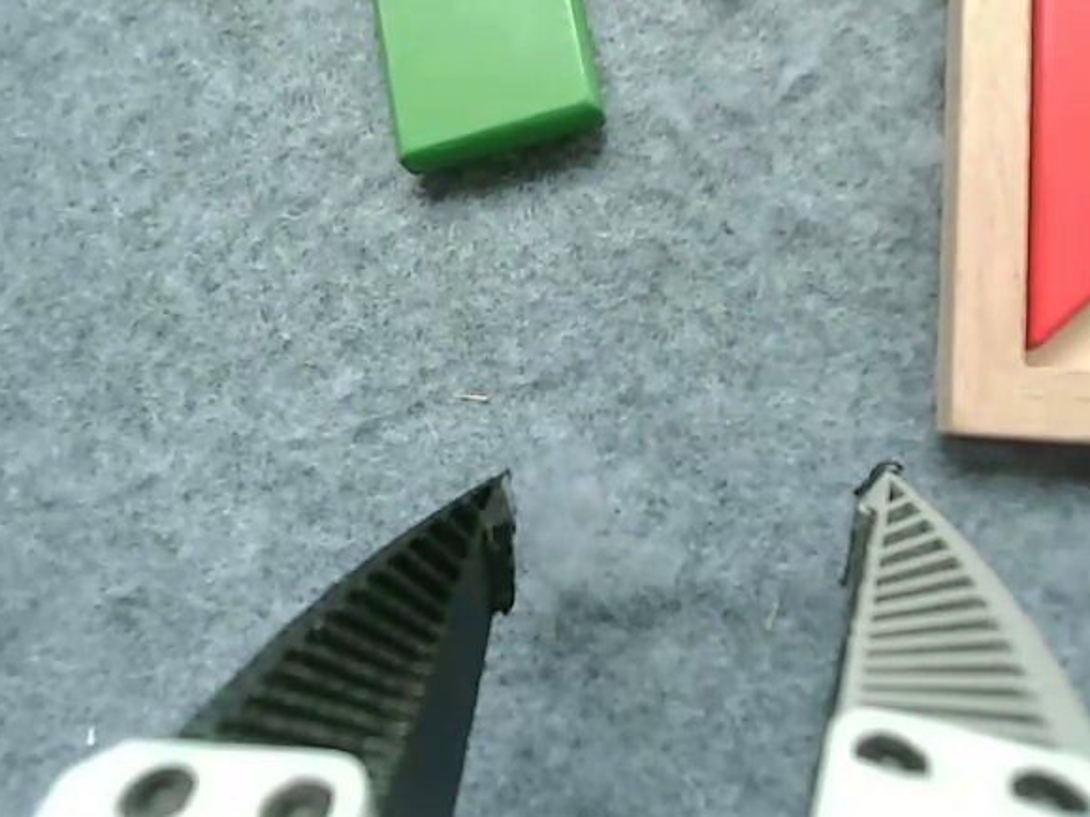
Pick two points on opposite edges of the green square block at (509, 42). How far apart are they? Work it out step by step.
True size ≈ 3.5 cm
Edge pixels: (382, 70), (589, 25)
Apparent size = sqrt((589 - 382)^2 + (70 - 25)^2) = 212 px
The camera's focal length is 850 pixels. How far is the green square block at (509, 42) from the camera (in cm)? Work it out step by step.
Depth = focal length * true size / apparent size = 850 * 3.5 / 212 = 14.0 cm
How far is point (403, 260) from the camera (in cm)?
14.9
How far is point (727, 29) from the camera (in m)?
0.143
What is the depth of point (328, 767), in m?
0.073
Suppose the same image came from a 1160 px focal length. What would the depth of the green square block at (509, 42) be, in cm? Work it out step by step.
Depth = focal length * true size / apparent size = 1160 * 3.5 / 212 = 19.2 cm
